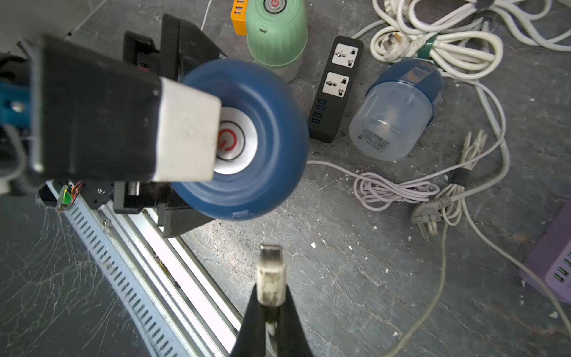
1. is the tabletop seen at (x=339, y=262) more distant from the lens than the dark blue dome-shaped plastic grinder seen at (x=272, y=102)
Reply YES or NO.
YES.
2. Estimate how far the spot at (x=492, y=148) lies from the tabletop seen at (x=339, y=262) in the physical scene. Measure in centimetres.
Around 26.9 centimetres.
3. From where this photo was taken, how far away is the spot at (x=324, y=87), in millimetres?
Around 317 millimetres.
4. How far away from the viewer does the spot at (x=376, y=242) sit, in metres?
Around 0.306 metres.
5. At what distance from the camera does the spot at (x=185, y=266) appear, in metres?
Around 0.328 metres.
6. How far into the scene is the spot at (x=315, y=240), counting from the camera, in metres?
Around 0.314 metres.
